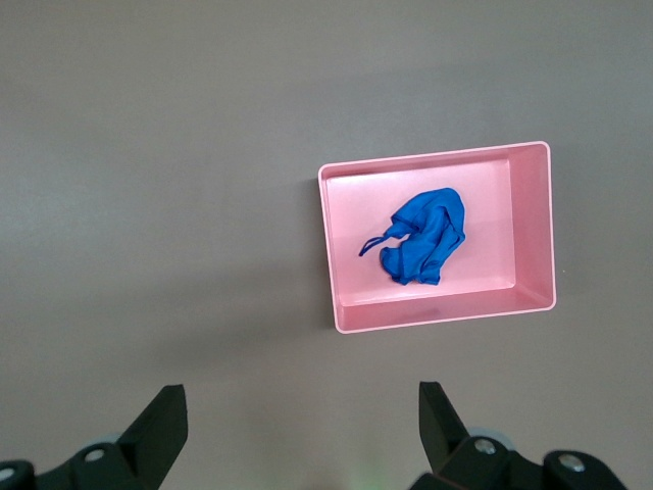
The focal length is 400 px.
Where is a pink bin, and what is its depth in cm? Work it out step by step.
Location: (500, 273)
Edge pixels: (328, 249), (551, 225)
Size in the image = sqrt((551 - 328)**2 + (249 - 225)**2) = 224 px
Real size ~ 34.4 cm
Depth = focal length * real size / size in the image = 400 * 34.4 / 224 = 61.4 cm
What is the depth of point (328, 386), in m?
0.698
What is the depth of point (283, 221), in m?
0.656
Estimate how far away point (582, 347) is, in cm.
69.0
